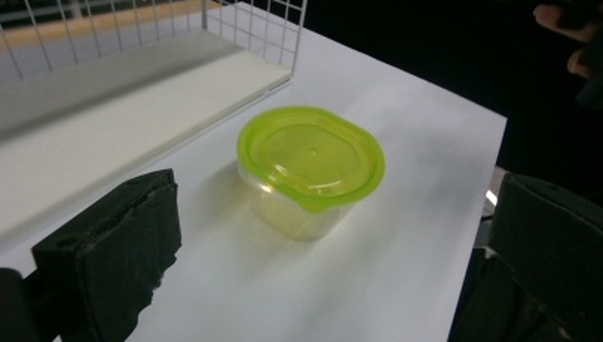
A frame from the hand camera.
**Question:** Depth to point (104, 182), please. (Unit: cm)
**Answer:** I'd say 24.2 centimeters.

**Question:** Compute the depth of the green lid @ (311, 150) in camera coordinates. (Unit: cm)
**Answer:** It's roughly 23.8 centimeters from the lens.

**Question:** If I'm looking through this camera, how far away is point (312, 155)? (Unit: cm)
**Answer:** Depth: 23.5 centimeters.

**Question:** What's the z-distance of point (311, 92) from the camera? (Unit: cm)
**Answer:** It's roughly 41.3 centimeters from the lens.

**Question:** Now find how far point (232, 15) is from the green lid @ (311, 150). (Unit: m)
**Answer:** About 0.395 meters, straight-line.

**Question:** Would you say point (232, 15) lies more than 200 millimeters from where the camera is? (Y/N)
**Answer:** Y.

